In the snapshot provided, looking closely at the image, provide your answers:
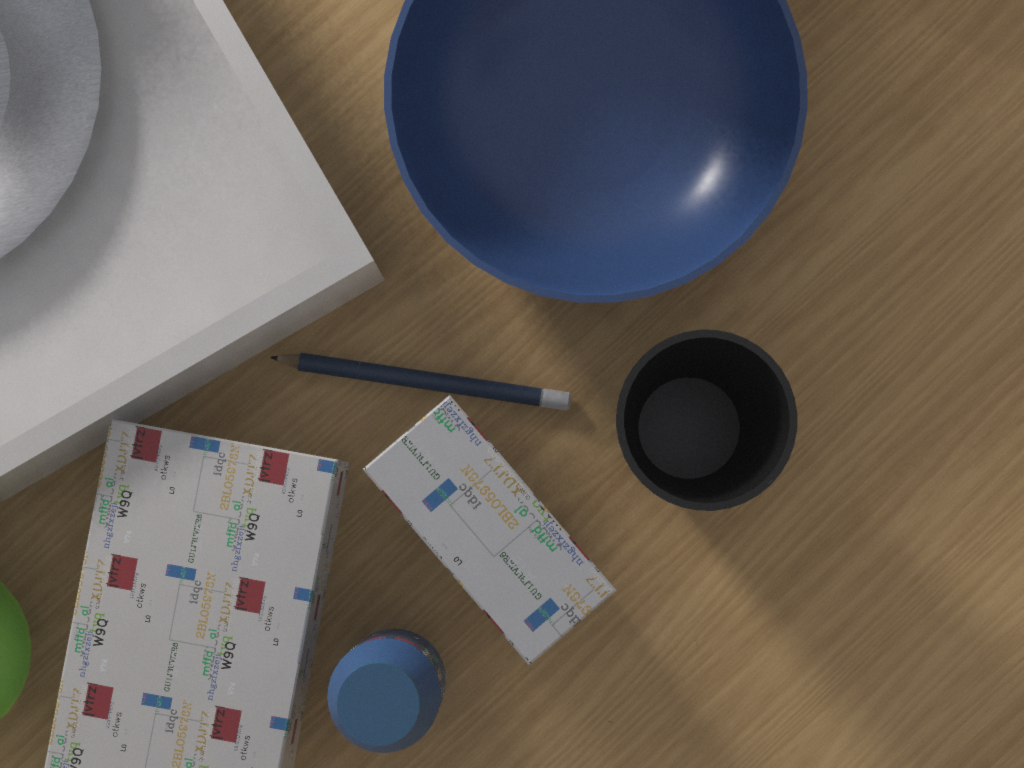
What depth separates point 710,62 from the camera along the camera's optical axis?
0.927 m

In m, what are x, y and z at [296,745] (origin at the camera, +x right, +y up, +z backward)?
(-0.089, -0.149, -0.914)

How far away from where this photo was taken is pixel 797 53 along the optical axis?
34.91 inches

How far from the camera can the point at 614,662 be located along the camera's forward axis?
92.3cm

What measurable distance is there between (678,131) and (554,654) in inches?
8.84

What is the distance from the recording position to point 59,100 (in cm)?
92.0

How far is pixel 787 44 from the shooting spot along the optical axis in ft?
2.934

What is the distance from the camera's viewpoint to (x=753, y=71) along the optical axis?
0.916m

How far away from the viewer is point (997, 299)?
0.931 metres

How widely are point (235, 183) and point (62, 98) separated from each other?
79mm

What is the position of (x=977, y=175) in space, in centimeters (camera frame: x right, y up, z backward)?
(19.6, 8.8, -93.4)

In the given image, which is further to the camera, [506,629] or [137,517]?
[137,517]

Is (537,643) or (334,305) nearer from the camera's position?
(537,643)

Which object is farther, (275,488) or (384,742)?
(275,488)

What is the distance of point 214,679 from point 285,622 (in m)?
0.035

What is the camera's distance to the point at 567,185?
93.0 centimetres

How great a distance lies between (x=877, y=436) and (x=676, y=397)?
0.086 metres
